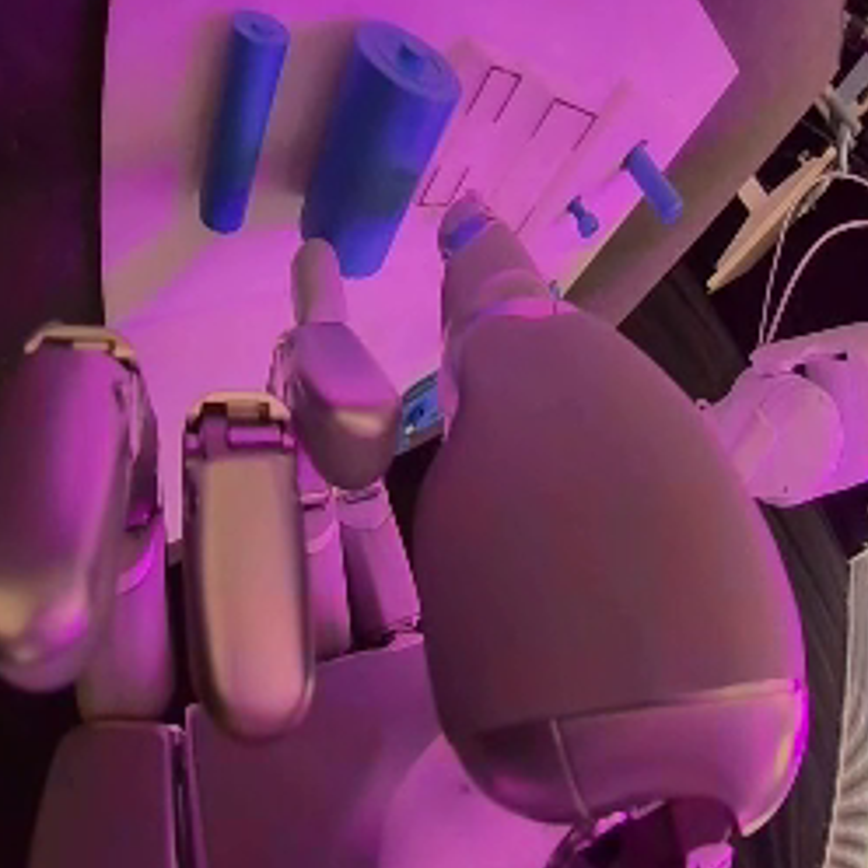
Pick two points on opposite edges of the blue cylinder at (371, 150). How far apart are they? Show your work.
Real span ≈ 2.8 cm
Edge pixels: (326, 136), (426, 168)
Apparent span = sqrt((426 - 326)^2 + (168 - 136)^2) = 105 px
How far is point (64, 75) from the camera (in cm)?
8.3
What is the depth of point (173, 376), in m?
0.18
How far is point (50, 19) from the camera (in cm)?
7.2
